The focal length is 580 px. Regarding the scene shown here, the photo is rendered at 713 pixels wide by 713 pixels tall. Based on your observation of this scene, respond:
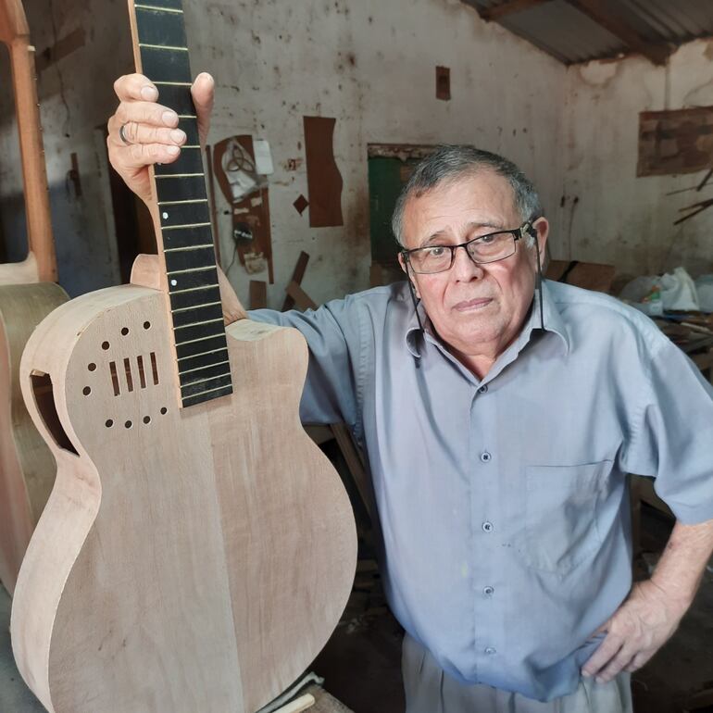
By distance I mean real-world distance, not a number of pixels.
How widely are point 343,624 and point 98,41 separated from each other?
3.40 meters

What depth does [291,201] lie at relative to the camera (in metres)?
3.60

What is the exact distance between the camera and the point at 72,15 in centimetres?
344

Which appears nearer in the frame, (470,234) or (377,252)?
(470,234)

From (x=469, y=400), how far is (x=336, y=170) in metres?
3.04

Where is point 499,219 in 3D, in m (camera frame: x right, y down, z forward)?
(0.25, -0.24, 1.02)

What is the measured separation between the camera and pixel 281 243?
3598mm

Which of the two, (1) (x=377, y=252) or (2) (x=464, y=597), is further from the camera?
(1) (x=377, y=252)

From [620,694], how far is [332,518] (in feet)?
2.66

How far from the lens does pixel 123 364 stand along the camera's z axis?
700 millimetres

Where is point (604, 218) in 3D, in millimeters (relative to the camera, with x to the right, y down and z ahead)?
(2471, -1381, 5785)

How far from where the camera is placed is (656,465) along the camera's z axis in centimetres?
111

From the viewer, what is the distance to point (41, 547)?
2.39 feet

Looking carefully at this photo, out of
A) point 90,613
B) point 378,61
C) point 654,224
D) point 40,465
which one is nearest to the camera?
point 90,613

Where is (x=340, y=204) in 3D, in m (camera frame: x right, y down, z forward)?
(-0.11, -1.02, 3.88)

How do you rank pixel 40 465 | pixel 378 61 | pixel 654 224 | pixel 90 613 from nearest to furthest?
pixel 90 613, pixel 40 465, pixel 378 61, pixel 654 224

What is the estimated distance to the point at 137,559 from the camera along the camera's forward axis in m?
0.73

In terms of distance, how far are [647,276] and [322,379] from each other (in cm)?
458

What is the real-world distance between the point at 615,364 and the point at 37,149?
45.1 inches

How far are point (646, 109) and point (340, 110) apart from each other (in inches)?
129

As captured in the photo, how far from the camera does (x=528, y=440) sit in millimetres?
1065

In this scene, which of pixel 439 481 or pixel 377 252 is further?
pixel 377 252

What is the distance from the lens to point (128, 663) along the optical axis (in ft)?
2.43
